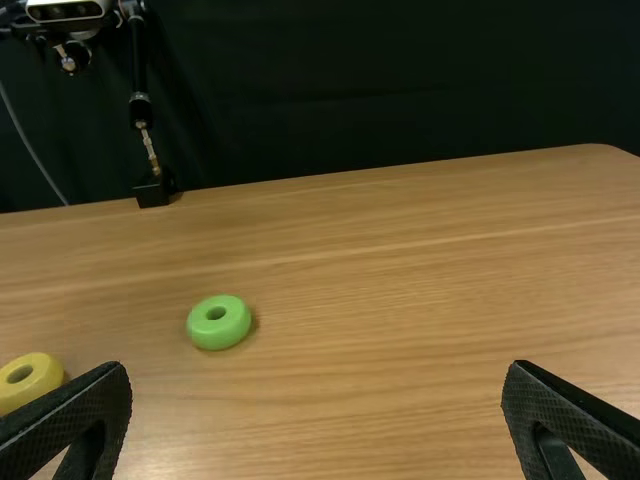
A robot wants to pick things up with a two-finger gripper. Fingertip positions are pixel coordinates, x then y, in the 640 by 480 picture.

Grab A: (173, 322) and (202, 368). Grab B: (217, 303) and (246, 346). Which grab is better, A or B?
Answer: B

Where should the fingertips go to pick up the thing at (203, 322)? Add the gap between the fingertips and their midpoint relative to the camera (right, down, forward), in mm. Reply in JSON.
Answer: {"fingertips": [[177, 343], [262, 313]], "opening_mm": 74, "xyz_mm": [-79, 74, 332]}

